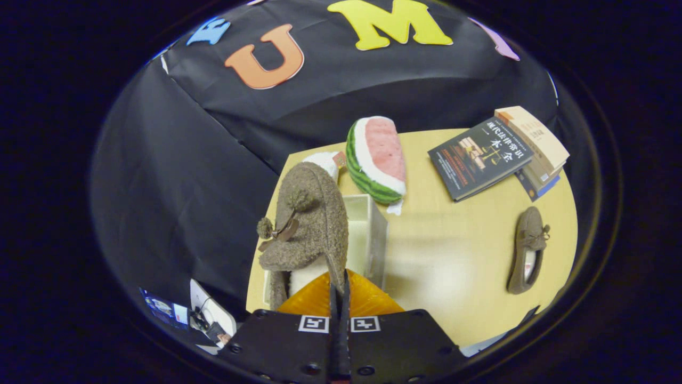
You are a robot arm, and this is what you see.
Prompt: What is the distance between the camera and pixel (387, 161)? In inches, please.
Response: 15.0 in

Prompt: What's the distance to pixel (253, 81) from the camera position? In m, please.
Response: 0.468 m

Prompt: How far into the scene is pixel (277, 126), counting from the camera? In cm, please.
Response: 69.6 cm

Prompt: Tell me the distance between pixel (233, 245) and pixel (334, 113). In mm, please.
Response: 994 mm

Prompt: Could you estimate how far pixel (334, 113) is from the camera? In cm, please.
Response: 61.6 cm

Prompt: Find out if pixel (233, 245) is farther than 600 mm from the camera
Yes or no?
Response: Yes

